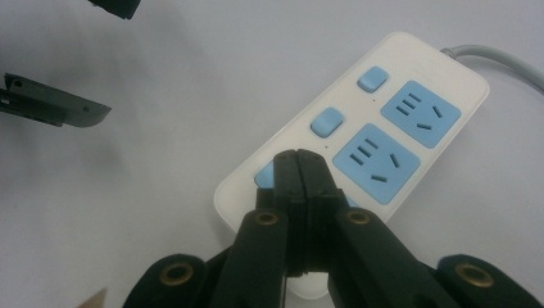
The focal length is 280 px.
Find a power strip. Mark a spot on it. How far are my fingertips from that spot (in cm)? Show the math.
Where the fingertips would meet: pixel (293, 175), depth ~ 11.2 cm
Power strip: pixel (380, 125), depth ~ 15.2 cm
Forward = object depth - fingertip depth = 15.2 - 11.2 = 4.0 cm
Right of the fingertips ~ 5.1 cm
Down from the fingertips ~ -2.4 cm
Distance = sqrt(forward**2 + right**2 + down**2) = sqrt(4.0**2 + 5.1**2 + (-2.4)**2) = 6.9 cm
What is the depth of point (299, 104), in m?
0.190
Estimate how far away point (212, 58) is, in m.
0.206
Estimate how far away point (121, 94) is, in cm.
19.3
